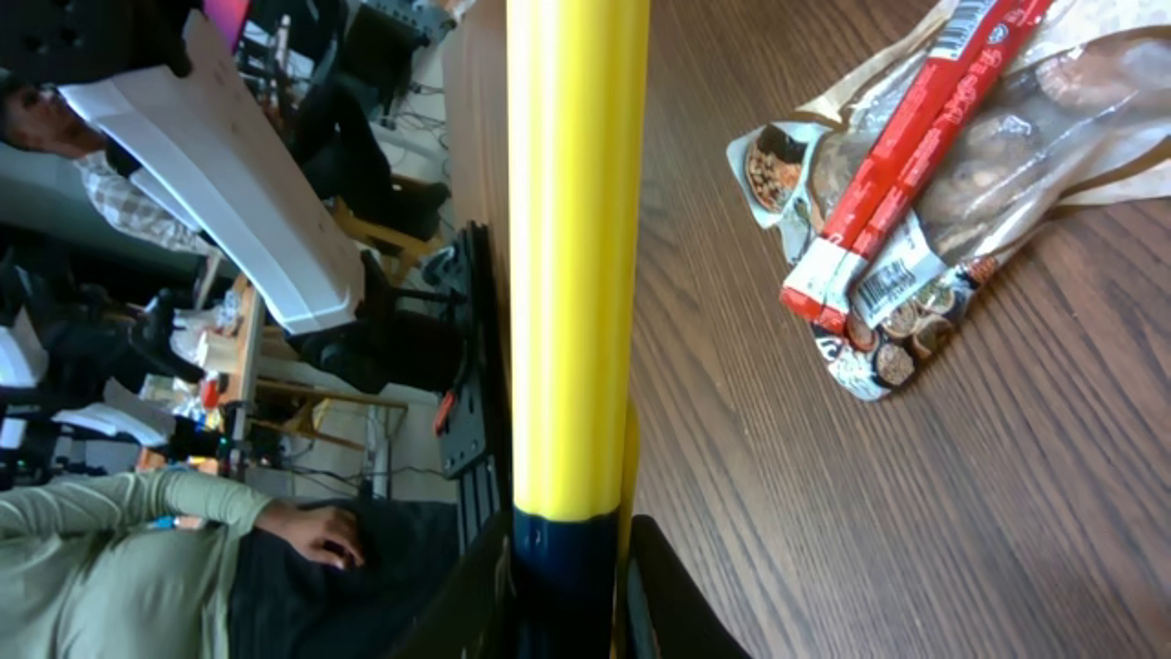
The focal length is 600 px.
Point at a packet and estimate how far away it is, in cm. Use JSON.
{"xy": [915, 156], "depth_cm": 23.4}
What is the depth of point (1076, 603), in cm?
19.5
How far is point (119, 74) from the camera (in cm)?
25.3
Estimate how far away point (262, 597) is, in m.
1.083
